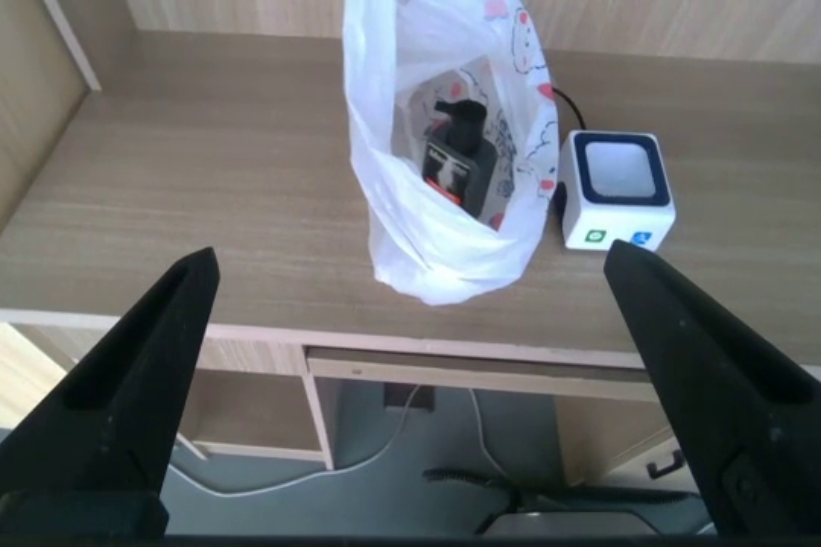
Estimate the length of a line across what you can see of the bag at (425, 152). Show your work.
Physical span ≈ 16.9 cm
Edges: (351, 152), (557, 152)
Span in pixels = 557 - 351 = 206 px
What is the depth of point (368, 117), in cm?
39.7
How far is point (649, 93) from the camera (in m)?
0.63
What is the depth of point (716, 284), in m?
0.47
